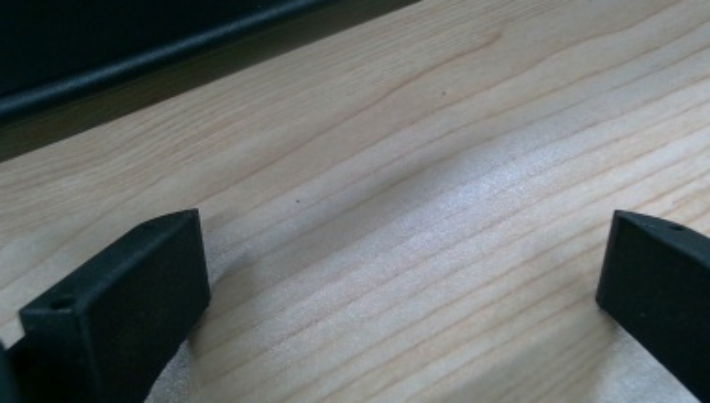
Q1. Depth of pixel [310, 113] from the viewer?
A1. Around 5.6 inches.

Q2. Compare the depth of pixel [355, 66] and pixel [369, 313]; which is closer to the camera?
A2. Pixel [369, 313].

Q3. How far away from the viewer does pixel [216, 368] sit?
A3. Around 4.4 inches.

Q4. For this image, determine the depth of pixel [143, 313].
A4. Around 2.7 inches.

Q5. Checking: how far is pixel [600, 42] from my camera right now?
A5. Around 6.1 inches.

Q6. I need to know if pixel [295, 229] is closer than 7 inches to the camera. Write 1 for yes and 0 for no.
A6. 1

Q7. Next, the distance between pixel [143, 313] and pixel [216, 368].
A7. Around 1.9 inches.

